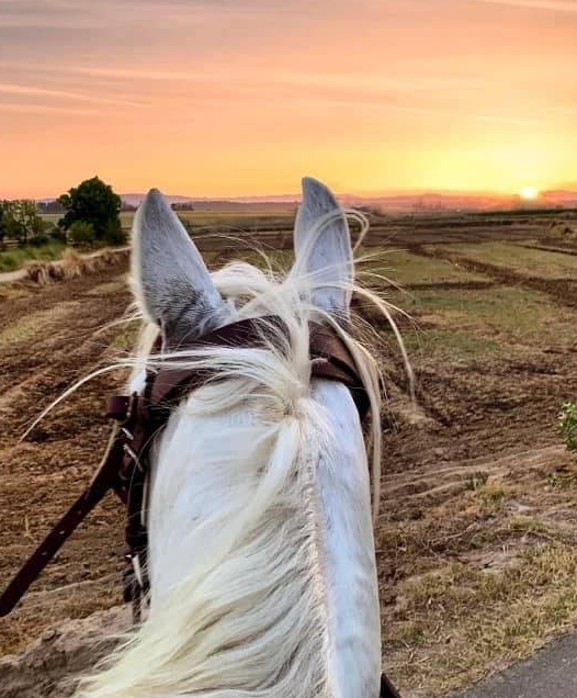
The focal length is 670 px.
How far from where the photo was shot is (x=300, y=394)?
114 centimetres

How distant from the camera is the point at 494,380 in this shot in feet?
36.2

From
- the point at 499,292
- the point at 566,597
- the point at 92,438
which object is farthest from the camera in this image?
the point at 499,292

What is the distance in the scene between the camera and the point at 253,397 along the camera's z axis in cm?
115

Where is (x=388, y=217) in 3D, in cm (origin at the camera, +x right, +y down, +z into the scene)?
(35, -46, 236)

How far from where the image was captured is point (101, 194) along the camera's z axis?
158 ft

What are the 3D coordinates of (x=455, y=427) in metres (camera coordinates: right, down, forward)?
(2.21, 1.04, 8.80)

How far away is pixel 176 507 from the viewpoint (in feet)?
3.71

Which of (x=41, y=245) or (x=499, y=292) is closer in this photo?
(x=499, y=292)

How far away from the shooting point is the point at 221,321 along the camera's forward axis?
134 centimetres

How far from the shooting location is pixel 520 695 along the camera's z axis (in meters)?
2.99

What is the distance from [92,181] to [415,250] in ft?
78.8

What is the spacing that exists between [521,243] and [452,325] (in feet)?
102

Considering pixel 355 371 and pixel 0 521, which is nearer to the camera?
pixel 355 371

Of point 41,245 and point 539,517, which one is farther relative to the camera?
point 41,245

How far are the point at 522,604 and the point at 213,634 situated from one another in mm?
3352

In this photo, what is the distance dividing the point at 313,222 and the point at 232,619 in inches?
40.2

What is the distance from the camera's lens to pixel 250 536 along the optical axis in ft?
3.25

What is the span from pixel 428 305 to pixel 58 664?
1645 centimetres

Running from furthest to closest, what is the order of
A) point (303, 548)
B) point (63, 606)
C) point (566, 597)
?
1. point (63, 606)
2. point (566, 597)
3. point (303, 548)

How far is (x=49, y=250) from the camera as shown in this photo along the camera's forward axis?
35770mm

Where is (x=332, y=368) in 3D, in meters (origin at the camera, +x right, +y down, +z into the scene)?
(0.08, 0.04, 1.27)

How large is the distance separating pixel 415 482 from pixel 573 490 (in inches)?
60.0
